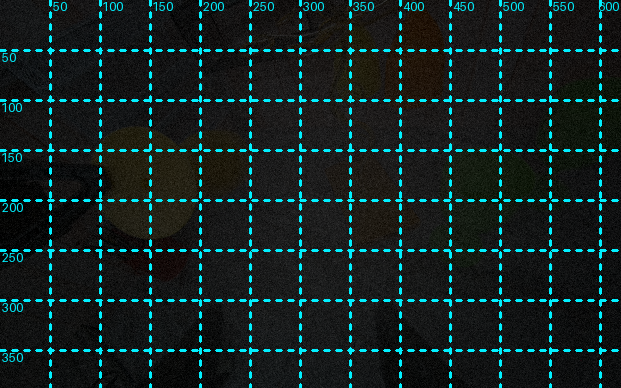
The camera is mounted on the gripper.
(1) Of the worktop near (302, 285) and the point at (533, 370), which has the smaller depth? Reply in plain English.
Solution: The point at (533, 370) is closer to the camera.
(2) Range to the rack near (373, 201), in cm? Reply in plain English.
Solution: Looks like 45.0 cm.
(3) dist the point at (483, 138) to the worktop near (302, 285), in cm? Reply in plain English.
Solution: My estimate is 48.3 cm.
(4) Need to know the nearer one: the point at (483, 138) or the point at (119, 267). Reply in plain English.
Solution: The nearer one is the point at (483, 138).
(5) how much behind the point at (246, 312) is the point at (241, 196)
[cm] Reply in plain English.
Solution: Just about 21.1 cm.
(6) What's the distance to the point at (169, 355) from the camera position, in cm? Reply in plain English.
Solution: It's 6.0 cm away.
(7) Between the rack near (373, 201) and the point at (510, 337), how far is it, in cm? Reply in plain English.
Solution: Estimated: 26.0 cm.
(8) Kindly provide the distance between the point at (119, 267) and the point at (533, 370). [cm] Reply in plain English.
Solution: roughly 85.0 cm
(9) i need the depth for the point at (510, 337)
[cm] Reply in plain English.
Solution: I'd say 28.4 cm.
